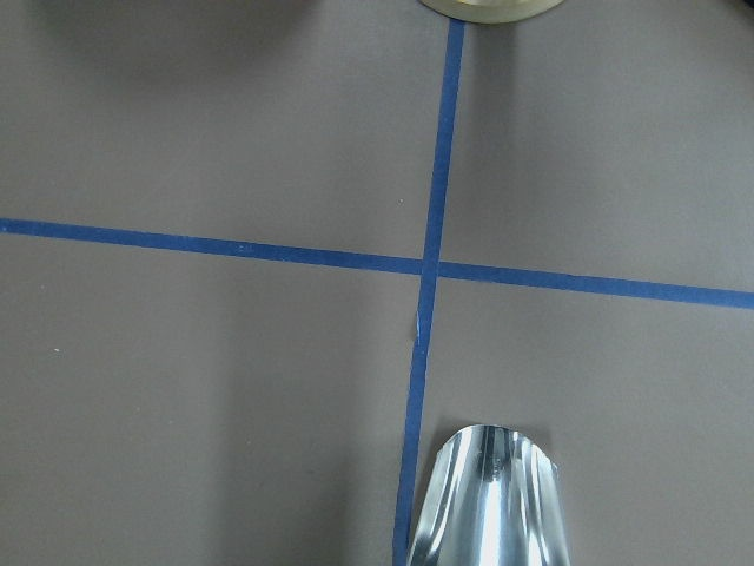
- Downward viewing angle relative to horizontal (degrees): 86
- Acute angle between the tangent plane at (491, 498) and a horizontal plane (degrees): 13
